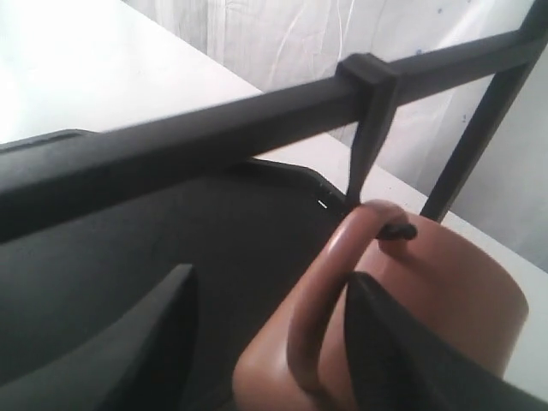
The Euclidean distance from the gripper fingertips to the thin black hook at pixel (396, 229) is 4.2 centimeters.
